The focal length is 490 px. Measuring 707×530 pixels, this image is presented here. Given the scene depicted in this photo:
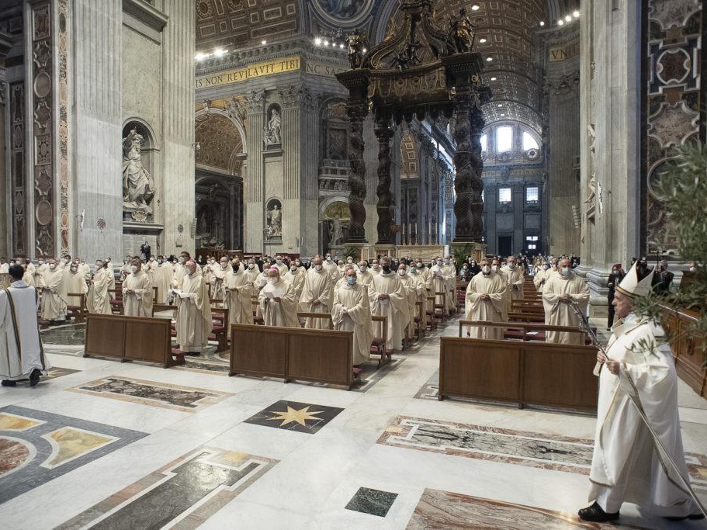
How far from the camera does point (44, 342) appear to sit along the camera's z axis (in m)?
9.69

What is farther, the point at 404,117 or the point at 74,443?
the point at 404,117

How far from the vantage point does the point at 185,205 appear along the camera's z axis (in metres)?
19.3

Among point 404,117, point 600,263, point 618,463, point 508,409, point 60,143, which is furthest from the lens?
point 404,117

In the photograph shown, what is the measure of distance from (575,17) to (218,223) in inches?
972

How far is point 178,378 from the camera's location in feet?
23.6

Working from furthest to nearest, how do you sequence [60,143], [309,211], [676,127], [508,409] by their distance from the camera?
1. [309,211]
2. [60,143]
3. [676,127]
4. [508,409]

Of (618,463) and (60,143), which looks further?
(60,143)

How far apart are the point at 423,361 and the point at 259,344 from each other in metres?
2.94

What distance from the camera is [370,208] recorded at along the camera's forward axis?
2940 cm

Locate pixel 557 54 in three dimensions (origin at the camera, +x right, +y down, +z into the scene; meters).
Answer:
(10.65, -10.98, 25.83)

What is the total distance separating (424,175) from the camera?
41.5 m

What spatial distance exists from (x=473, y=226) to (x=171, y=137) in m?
12.1

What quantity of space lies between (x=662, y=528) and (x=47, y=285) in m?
13.2

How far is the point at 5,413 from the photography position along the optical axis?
219 inches

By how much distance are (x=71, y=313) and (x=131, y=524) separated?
36.1 feet

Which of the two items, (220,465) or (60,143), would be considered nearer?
(220,465)

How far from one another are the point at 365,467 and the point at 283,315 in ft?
17.3

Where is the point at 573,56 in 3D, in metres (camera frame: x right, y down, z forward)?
(11.20, -10.64, 25.24)

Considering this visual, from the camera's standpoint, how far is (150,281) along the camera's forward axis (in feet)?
37.0

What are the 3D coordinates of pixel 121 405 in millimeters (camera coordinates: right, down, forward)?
(-2792, 1691, 5918)

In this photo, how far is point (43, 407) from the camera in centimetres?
579

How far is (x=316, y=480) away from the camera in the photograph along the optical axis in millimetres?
4017
